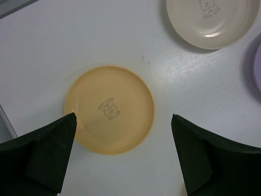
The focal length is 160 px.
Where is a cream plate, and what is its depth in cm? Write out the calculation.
Position in the image: (212, 20)
Endpoints: (172, 24), (252, 24)
Span in the image = 252 − 172 = 80 px
Actual span ≈ 17.4 cm
Depth = focal length × actual span / span in the image = 160 × 17.4 / 80 = 34.8 cm
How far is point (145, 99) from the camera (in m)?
0.36
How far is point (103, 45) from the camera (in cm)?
36.0
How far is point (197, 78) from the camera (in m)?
0.37
